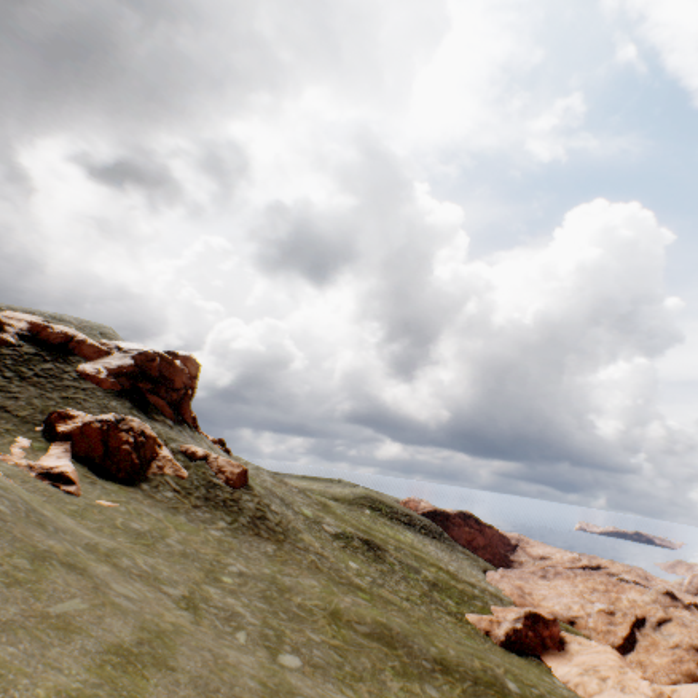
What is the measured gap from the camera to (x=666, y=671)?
1813 inches

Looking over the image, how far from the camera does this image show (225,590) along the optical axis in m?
22.4

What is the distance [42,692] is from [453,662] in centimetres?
2411

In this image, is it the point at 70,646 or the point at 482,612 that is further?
the point at 482,612

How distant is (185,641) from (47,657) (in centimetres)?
539

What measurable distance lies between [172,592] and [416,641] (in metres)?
14.6

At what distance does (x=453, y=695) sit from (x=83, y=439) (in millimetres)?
24269

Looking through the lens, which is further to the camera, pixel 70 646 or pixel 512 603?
pixel 512 603

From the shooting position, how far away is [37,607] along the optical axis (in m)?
10.3

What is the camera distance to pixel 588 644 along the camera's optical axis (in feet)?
148

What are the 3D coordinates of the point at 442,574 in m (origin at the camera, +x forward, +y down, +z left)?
(52.52, 24.07, -10.17)

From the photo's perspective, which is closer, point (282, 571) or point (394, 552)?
point (282, 571)

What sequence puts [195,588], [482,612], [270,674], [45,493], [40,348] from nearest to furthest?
[270,674] < [195,588] < [45,493] < [40,348] < [482,612]

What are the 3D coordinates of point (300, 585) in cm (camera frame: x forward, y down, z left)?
(2758, 1280, 240)

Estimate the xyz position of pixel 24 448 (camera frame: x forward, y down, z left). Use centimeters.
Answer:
(2897, 534, 1662)

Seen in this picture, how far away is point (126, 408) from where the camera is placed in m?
37.7

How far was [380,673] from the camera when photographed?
69.7 ft

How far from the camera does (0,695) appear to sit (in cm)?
693

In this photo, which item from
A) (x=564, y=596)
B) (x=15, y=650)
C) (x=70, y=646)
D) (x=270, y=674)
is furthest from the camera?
(x=564, y=596)

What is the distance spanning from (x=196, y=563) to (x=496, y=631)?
2751cm

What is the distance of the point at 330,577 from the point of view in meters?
31.9

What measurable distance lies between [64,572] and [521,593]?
61006 millimetres

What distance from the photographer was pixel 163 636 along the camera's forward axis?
41.4ft
